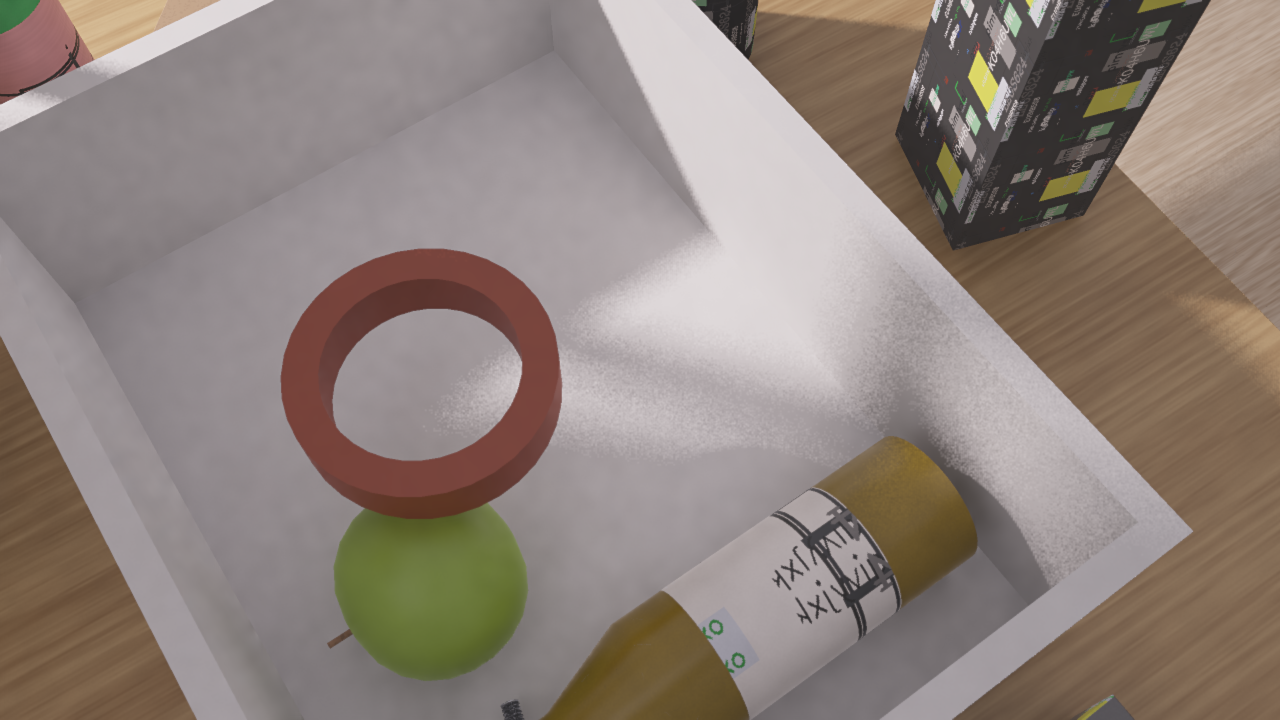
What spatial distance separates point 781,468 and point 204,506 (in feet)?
0.841

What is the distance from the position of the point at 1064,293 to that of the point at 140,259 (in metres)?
0.448

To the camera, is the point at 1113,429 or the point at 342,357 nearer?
the point at 342,357

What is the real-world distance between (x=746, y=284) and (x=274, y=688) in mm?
278

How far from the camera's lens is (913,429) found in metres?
0.511

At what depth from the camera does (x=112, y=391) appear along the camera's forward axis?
517mm

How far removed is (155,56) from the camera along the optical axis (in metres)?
0.491

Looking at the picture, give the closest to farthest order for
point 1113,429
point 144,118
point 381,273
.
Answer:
point 381,273 < point 144,118 < point 1113,429

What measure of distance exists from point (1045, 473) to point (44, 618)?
16.28 inches

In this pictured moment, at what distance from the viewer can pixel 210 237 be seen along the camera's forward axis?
59.0cm

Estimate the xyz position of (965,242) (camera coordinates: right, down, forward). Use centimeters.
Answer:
(16.0, -5.8, 58.4)

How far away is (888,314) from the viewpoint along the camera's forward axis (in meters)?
0.474

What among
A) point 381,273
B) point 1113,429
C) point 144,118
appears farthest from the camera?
point 1113,429

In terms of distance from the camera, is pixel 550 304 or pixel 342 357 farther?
pixel 550 304

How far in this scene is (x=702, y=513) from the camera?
1.720 ft

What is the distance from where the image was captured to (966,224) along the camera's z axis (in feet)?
1.862

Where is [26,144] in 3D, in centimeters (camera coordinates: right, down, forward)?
(-25.0, -8.8, 48.6)

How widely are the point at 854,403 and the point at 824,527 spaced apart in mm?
103

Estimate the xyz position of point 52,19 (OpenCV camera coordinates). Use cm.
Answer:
(-27.2, -15.7, 55.1)

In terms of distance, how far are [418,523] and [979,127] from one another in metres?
0.295

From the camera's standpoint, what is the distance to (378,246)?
1.926ft

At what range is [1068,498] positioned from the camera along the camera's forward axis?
43.0 cm

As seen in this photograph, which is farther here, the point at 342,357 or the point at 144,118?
the point at 144,118
